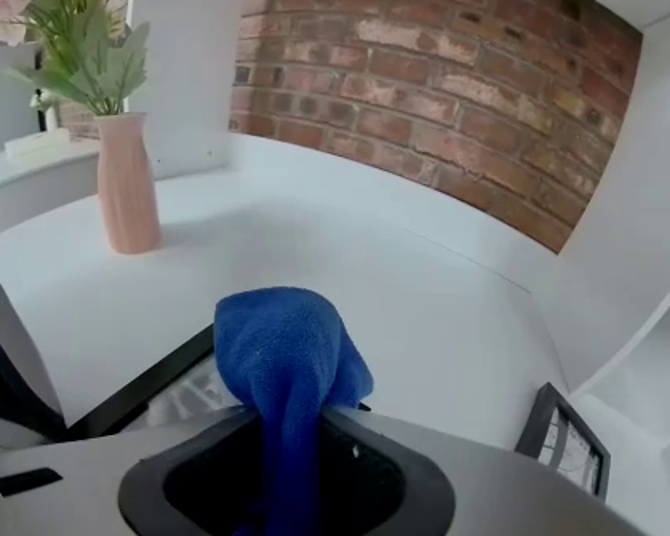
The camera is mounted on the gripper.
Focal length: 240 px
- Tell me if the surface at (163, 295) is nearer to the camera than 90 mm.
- no
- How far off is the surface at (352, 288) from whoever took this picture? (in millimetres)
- It's 245 mm away.
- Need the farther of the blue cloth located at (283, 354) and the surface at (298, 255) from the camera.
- My answer is the surface at (298, 255).
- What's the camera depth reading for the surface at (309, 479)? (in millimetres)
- That's 80 mm.
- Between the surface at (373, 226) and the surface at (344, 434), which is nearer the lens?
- The surface at (344, 434) is in front.
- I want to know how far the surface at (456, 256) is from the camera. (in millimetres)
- About 406 mm from the camera.
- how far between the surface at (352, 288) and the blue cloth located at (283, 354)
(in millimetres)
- That's roughly 150 mm.
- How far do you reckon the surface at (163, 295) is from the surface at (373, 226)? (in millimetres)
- Around 329 mm.
